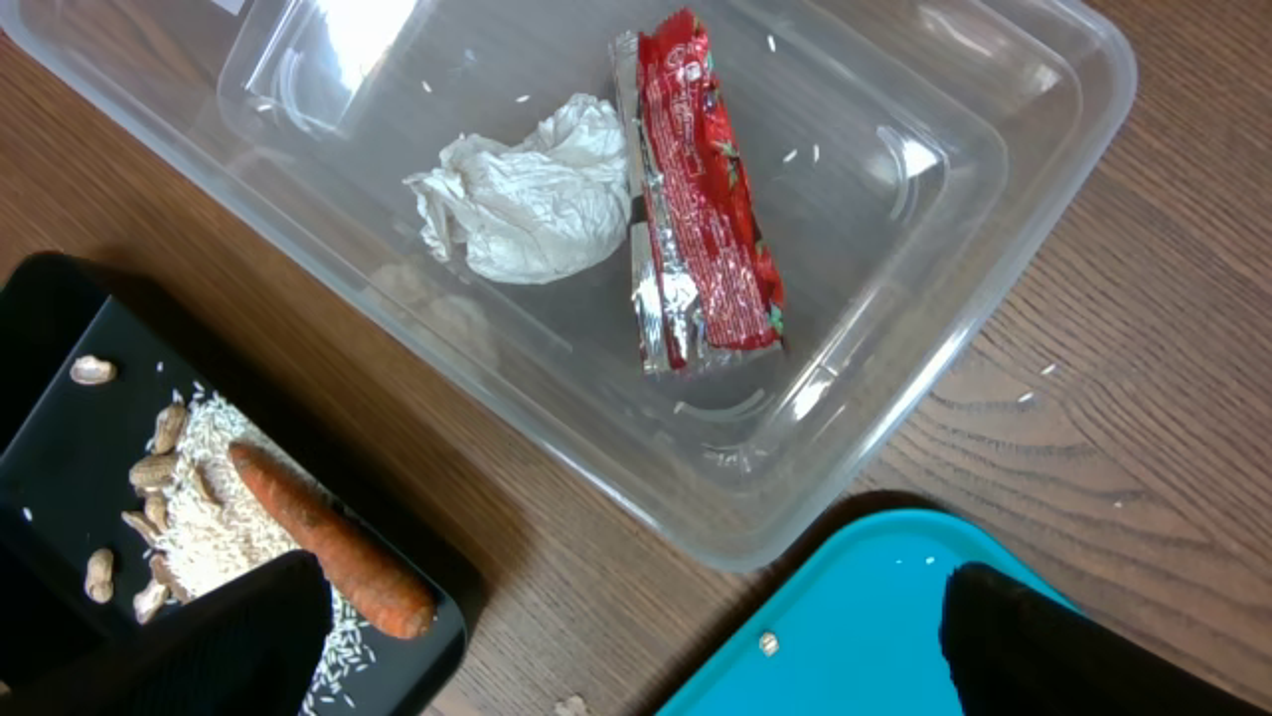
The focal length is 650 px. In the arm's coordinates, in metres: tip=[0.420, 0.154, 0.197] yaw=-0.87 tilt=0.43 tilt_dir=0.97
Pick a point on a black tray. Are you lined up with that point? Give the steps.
Black tray: pixel (76, 428)
Where the gripper would land: (686, 418)
Error right in the picture ≈ -0.317 m
Error up in the picture ≈ -0.015 m
Picture right, in the arm's axes = (cos(yaw), sin(yaw)) = (cos(-0.87), sin(-0.87)) = (0.645, -0.764)
Picture up, in the arm's axes = (-sin(yaw), cos(yaw)) = (0.764, 0.645)
Move = error right × picture right + error up × picture up = -0.317 × (0.645, -0.764) + (-0.015) × (0.764, 0.645) = (-0.216, 0.233) m
Target = tip + move = (0.420, 0.154) + (-0.216, 0.233) = (0.204, 0.387) m
Length of the move = √((-0.216)² + 0.233²) = 0.318 m
Lined up (within 0.02 m)? 0.318 ≥ 0.02, so no
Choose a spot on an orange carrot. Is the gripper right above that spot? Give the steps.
Orange carrot: pixel (386, 593)
Where the gripper would land: (686, 418)
Error right in the picture ≈ -0.132 m
Error up in the picture ≈ -0.081 m
Picture right, in the arm's axes = (cos(yaw), sin(yaw)) = (cos(-0.87), sin(-0.87)) = (0.645, -0.764)
Picture up, in the arm's axes = (-sin(yaw), cos(yaw)) = (0.764, 0.645)
Move = error right × picture right + error up × picture up = -0.132 × (0.645, -0.764) + (-0.081) × (0.764, 0.645) = (-0.147, 0.049) m
Target = tip + move = (0.420, 0.154) + (-0.147, 0.049) = (0.273, 0.203) m
Length of the move = √((-0.147)² + 0.049²) = 0.155 m
Lined up (within 0.02 m)? 0.155 ≥ 0.02, so no
